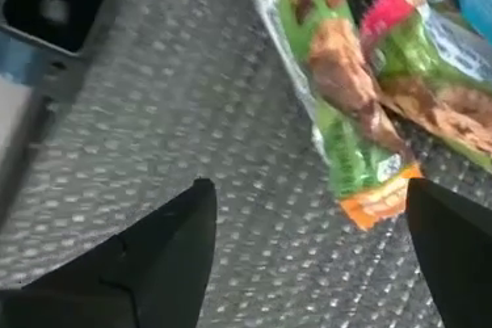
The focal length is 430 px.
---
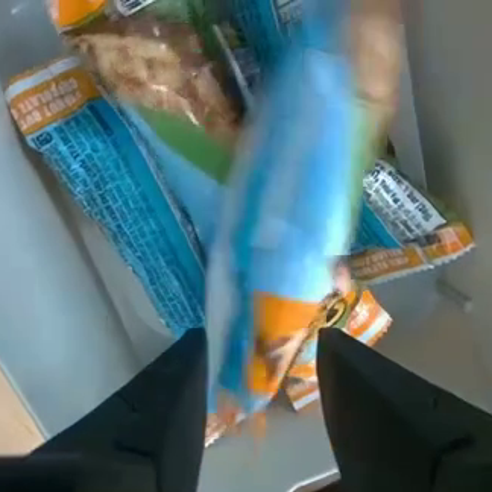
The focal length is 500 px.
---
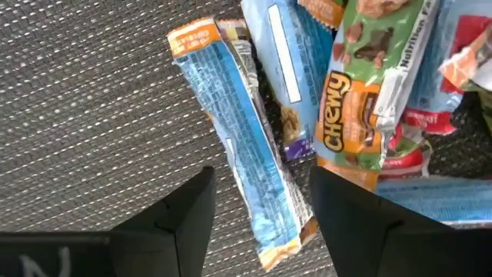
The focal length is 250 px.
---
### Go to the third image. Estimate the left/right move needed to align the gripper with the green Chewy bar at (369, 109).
The lateral offset of the green Chewy bar at (369, 109) from the gripper fingertips is 0.041 m to the right.

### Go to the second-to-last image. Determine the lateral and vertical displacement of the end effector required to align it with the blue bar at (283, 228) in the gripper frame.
To face the blue bar at (283, 228) head-on, the hand should translate 0.003 m to the right and 0.024 m up.

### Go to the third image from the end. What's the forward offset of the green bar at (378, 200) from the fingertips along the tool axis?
Ignoring sideways offset, the green bar at (378, 200) is ahead of the fingertips along the approach axis by 0.013 m.

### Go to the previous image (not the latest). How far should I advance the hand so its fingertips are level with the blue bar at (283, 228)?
Along the gripper's pointing direction, the blue bar at (283, 228) lies ahead of the fingertips by 0.017 m.

